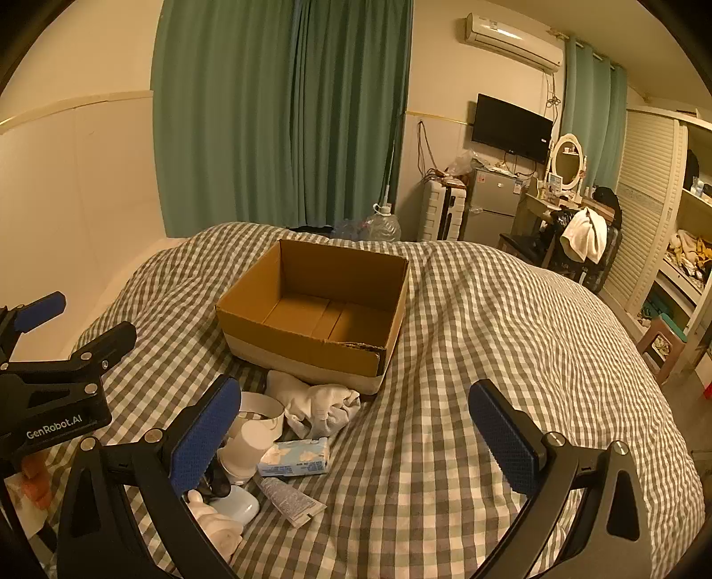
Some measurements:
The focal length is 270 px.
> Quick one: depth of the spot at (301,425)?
around 0.279 metres
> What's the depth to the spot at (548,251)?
around 1.222 metres
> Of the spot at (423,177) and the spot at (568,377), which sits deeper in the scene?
the spot at (423,177)
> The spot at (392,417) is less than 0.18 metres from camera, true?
no
